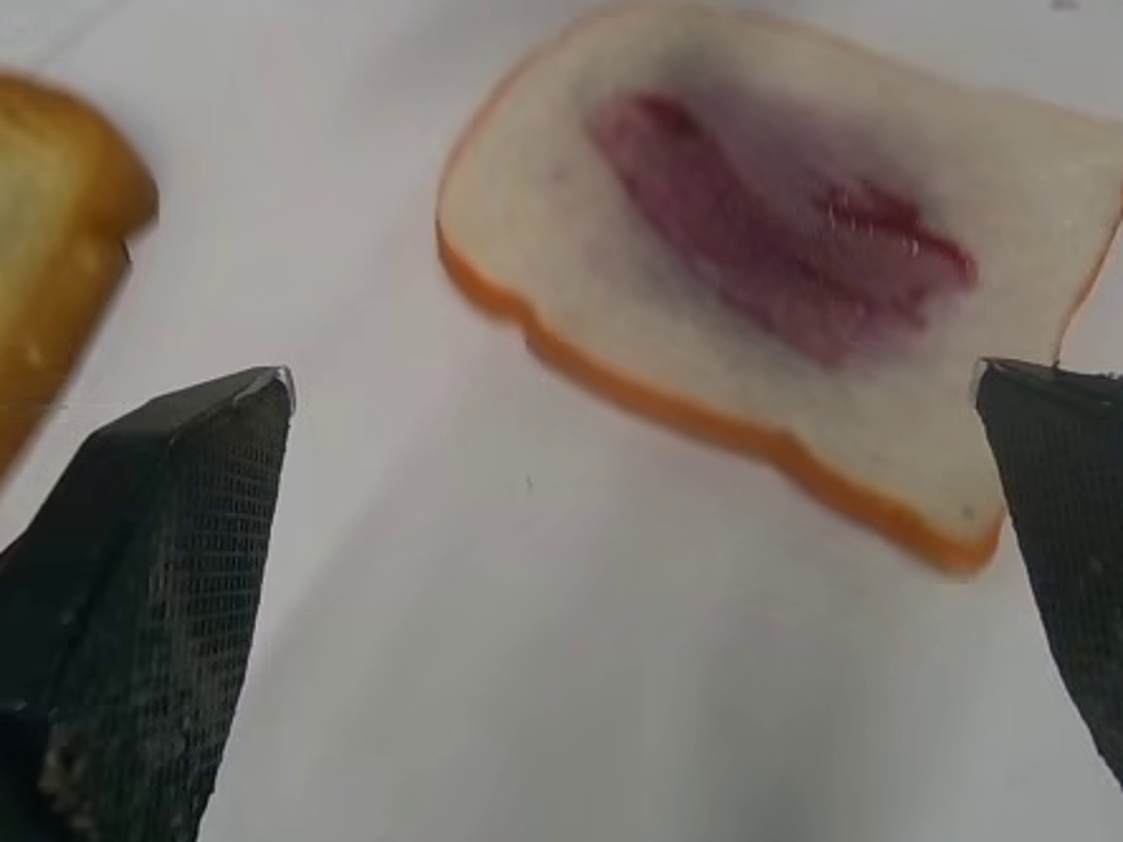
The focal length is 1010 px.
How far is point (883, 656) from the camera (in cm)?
17.3
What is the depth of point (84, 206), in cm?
22.8
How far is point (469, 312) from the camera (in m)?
0.219
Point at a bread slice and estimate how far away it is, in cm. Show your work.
Location: (1007, 238)
Opposite edges: (477, 114), (1055, 355)
Size in the image = √((1055 − 477)² + (355 − 114)²) = 626 px
Physical size ≈ 13.2 cm
Depth = focal length × physical size / size in the image = 1010 × 13.2 / 626 = 21.3 cm
